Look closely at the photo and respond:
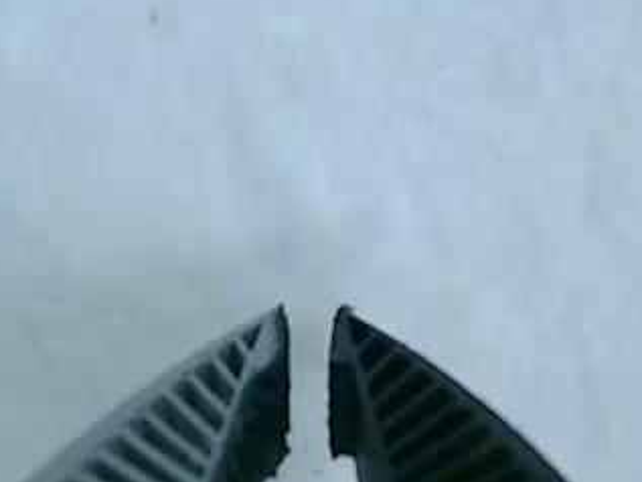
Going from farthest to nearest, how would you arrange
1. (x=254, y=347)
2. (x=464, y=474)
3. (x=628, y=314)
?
(x=628, y=314) > (x=254, y=347) > (x=464, y=474)

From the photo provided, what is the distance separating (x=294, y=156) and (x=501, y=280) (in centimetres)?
3.8

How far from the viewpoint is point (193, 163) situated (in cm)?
14.7

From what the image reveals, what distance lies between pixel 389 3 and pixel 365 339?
2.27 inches

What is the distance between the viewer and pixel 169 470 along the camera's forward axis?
0.100 m

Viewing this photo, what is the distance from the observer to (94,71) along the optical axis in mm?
149

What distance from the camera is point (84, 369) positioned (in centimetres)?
14.7

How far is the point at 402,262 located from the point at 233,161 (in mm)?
31

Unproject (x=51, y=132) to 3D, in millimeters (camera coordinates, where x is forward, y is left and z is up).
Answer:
(149, 44, 18)

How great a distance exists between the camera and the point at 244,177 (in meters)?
0.147

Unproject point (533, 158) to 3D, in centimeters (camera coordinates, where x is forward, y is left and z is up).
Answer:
(14.4, -3.4, 1.3)

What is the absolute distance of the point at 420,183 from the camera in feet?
0.475

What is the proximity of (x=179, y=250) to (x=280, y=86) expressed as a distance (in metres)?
0.031

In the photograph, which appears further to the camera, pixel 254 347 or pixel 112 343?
pixel 112 343

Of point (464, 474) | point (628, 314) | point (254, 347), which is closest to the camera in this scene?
point (464, 474)

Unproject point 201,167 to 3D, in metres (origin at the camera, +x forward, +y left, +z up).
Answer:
(0.147, 0.019, 0.012)

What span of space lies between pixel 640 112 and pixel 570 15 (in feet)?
0.063

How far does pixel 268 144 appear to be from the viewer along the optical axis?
0.481ft

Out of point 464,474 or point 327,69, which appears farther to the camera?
point 327,69

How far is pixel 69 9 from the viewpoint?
0.149 m

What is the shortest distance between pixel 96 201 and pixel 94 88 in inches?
0.73

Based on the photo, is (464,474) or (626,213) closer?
(464,474)

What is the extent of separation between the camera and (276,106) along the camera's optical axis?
0.147 meters
